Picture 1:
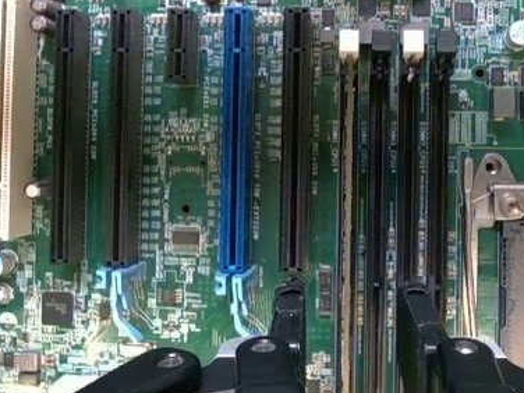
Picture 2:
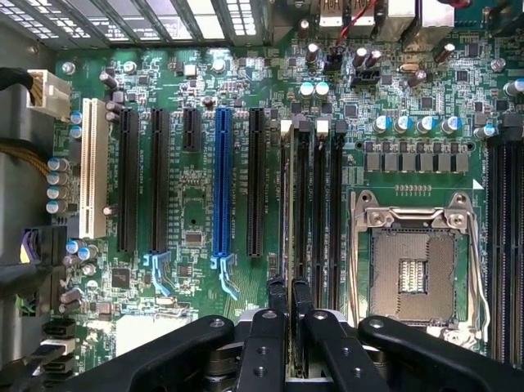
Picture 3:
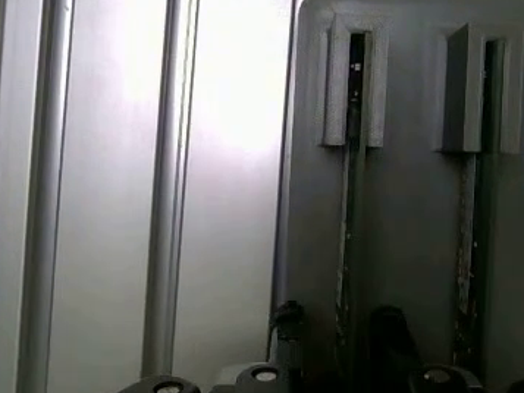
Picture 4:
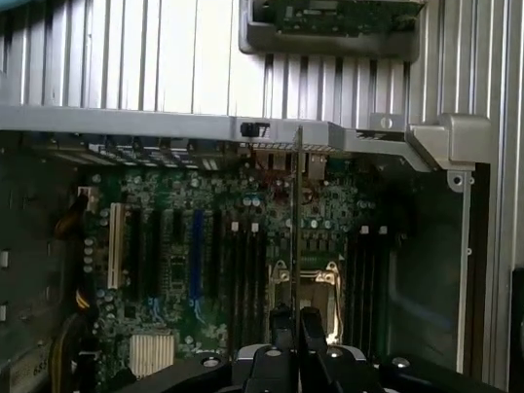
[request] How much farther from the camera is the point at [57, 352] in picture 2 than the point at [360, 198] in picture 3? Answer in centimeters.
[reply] 3.4
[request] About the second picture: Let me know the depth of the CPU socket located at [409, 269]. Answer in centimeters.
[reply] 19.3
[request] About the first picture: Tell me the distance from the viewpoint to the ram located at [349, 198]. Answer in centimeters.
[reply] 18.8
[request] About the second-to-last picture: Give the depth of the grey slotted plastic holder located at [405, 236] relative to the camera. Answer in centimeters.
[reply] 17.0
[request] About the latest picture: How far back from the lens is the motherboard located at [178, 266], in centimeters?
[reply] 39.8
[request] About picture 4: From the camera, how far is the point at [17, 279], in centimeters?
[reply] 28.6
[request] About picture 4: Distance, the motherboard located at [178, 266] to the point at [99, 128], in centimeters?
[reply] 19.0
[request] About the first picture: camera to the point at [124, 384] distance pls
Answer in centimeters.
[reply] 10.4
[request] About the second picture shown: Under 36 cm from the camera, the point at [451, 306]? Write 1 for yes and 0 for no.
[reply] 1
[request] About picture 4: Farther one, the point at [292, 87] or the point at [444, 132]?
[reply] point at [292, 87]
